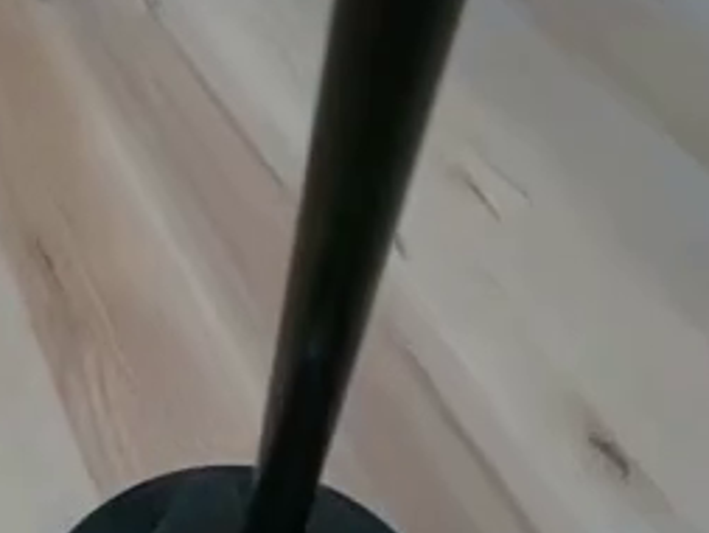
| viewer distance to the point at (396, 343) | 0.22 m |
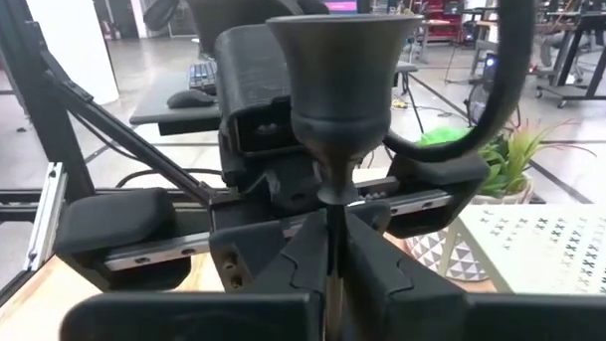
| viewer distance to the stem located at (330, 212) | 0.09 m |
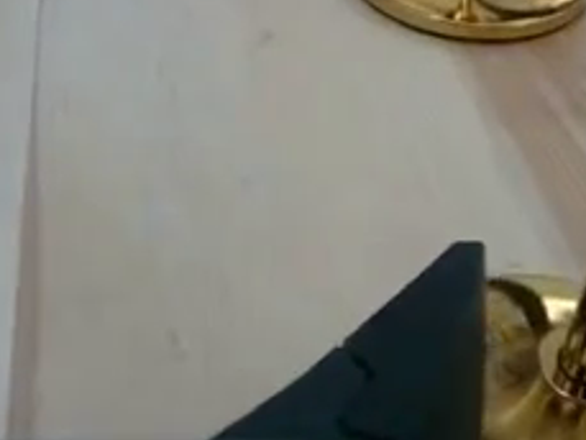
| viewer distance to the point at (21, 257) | 0.16 m |
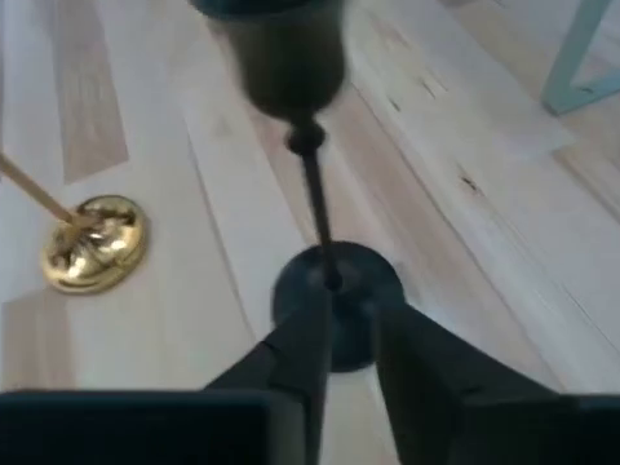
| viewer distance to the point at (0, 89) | 0.35 m |
